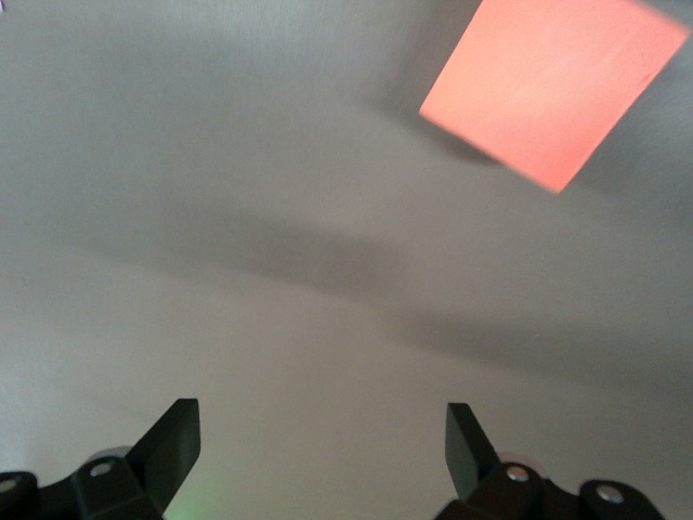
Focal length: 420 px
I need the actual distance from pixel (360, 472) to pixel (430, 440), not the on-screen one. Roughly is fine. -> About 68 mm.
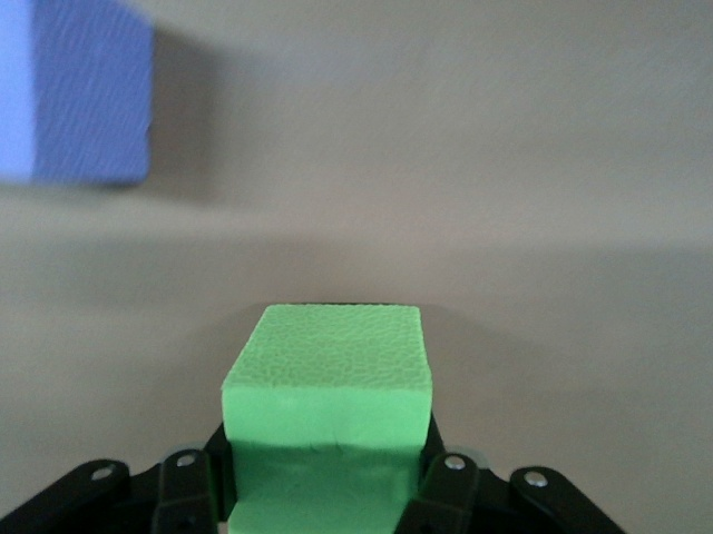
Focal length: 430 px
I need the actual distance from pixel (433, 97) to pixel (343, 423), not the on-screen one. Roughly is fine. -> About 119 mm.
